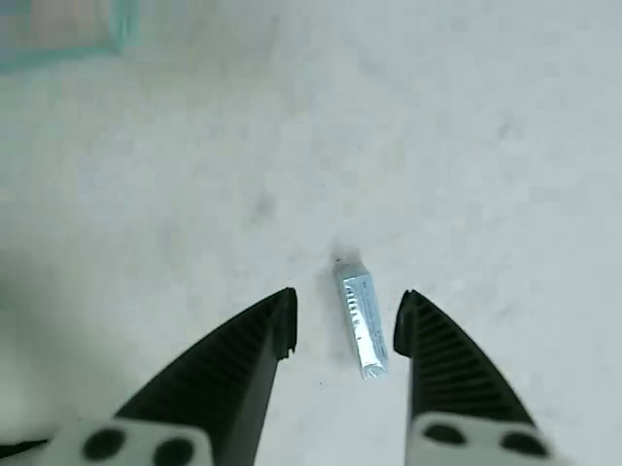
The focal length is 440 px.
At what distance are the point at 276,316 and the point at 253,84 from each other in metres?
0.144

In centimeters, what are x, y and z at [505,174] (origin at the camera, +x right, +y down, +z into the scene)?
(10.5, -3.3, 24.8)

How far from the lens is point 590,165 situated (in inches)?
10.02

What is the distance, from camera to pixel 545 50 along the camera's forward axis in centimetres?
23.9

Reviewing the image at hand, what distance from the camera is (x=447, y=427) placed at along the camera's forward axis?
78mm

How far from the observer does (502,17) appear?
232mm

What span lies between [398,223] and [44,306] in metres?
0.192

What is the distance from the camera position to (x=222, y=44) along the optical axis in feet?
0.709

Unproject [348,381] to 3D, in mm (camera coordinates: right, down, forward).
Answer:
(17, 88, 261)

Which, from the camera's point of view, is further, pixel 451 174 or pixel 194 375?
pixel 451 174

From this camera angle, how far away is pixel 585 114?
24.8 cm

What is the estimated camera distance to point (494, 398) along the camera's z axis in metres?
0.087

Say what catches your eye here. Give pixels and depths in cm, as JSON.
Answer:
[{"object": "pouch", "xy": [59, 34], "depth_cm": 20.6}, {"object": "small blue-and-white stationery stick", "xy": [362, 321], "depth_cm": 23.9}]

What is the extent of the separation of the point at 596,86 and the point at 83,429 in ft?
0.935

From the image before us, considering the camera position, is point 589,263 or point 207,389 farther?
point 589,263

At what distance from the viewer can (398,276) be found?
25.0 cm

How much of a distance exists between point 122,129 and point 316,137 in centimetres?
9.6
